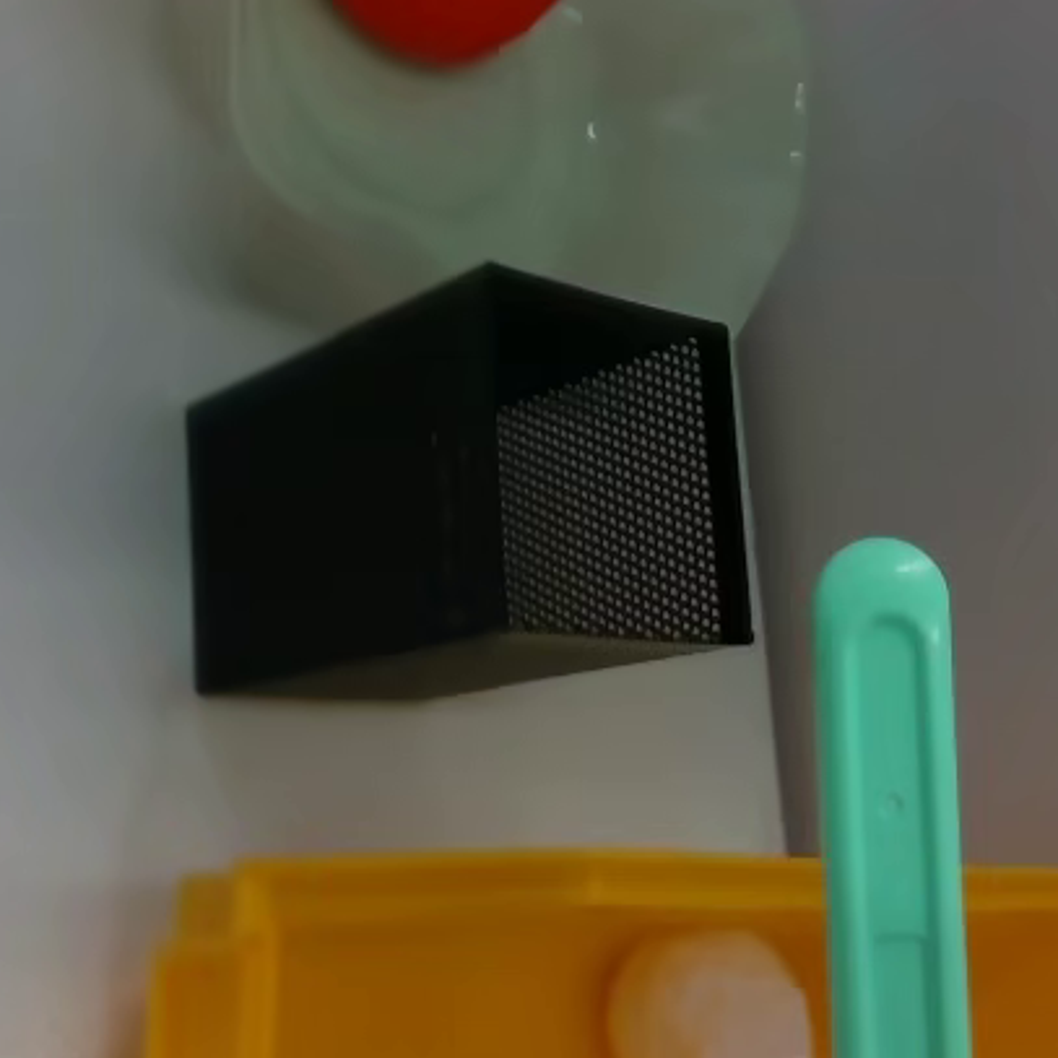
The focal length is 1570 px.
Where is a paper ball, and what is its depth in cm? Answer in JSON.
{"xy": [713, 1022], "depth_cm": 40.3}
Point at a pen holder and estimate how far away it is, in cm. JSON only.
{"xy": [477, 487], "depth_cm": 29.2}
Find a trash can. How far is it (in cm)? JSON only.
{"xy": [451, 1033], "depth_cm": 40.2}
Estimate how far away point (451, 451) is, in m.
0.299
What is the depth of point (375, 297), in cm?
42.2
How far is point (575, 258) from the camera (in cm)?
46.3
